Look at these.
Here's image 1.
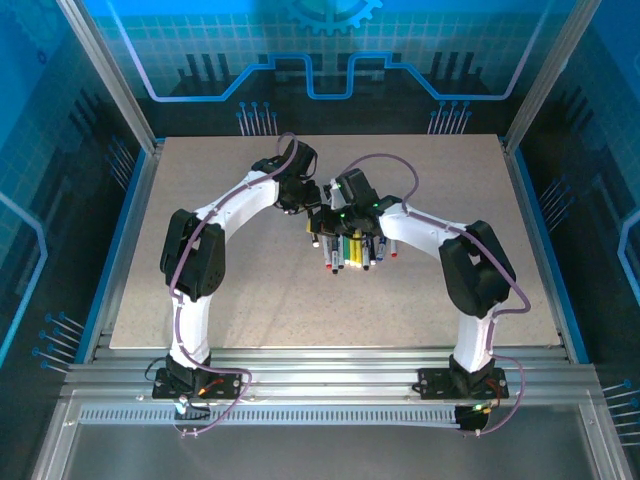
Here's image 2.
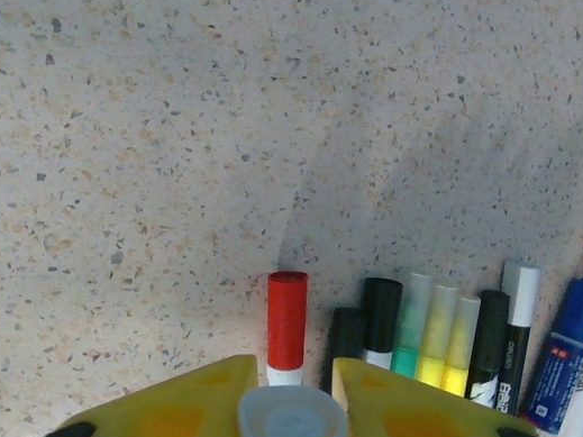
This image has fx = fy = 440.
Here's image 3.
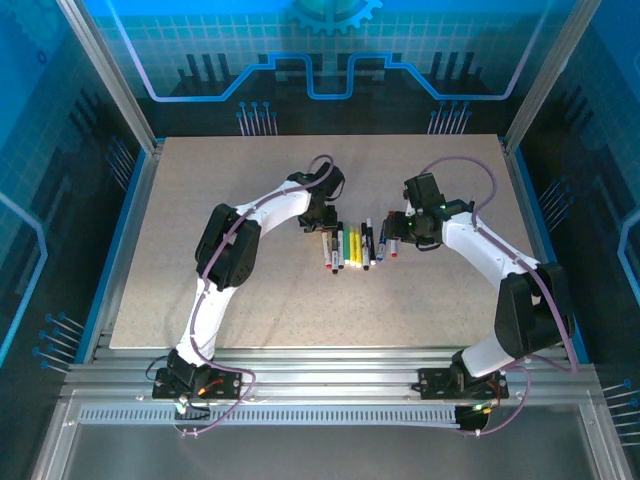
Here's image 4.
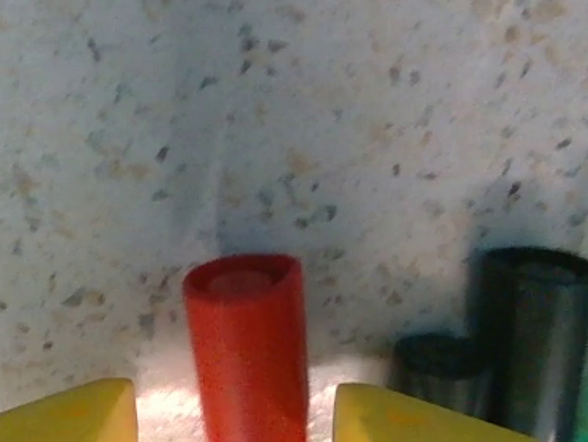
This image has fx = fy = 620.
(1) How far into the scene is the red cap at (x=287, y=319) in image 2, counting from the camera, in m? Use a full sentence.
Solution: Along the camera's viewing axis, the red cap at (x=287, y=319) in image 2 is 0.177 m out.
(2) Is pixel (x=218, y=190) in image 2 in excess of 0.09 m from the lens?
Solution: yes
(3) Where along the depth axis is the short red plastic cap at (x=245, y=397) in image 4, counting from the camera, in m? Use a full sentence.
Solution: The z-distance from the camera to the short red plastic cap at (x=245, y=397) in image 4 is 0.087 m.
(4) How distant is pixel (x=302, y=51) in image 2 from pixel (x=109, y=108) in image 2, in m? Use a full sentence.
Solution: The Euclidean distance from pixel (x=109, y=108) in image 2 to pixel (x=302, y=51) in image 2 measures 0.078 m.
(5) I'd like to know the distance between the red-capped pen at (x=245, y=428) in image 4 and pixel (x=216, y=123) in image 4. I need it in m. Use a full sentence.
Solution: The segment joining the red-capped pen at (x=245, y=428) in image 4 and pixel (x=216, y=123) in image 4 has a length of 0.044 m.
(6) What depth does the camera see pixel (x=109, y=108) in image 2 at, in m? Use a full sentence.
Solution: The depth at pixel (x=109, y=108) in image 2 is 0.156 m.
